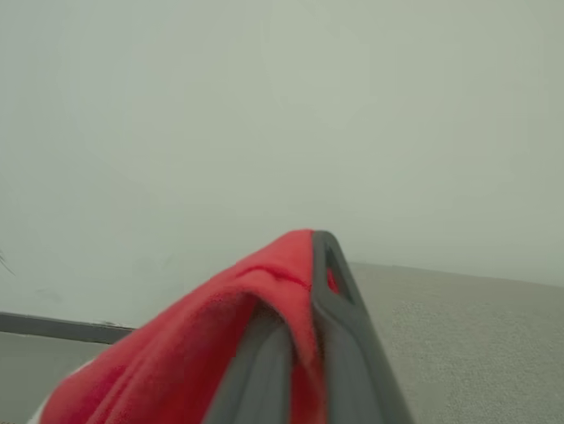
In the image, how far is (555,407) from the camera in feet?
0.988

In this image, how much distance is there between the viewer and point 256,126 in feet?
1.930

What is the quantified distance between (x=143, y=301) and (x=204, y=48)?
17.58 inches

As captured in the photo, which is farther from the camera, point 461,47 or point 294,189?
point 294,189

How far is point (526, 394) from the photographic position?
12.24 inches

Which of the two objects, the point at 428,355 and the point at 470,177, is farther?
the point at 470,177

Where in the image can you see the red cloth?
(173, 404)

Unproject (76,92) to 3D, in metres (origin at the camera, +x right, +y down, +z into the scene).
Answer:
(-0.290, -0.169, 0.581)

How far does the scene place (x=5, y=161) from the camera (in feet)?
2.059

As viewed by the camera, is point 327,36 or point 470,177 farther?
point 470,177

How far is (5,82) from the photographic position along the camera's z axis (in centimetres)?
58.0

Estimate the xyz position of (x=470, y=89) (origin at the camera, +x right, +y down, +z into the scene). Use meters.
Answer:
(0.256, -0.166, 0.547)

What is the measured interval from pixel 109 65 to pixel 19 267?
0.404m

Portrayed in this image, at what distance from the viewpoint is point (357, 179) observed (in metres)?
0.614

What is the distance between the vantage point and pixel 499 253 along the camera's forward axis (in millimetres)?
651

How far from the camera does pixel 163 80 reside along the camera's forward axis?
569 mm

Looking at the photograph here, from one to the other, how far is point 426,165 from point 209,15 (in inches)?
14.36

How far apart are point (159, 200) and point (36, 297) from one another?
0.322 meters
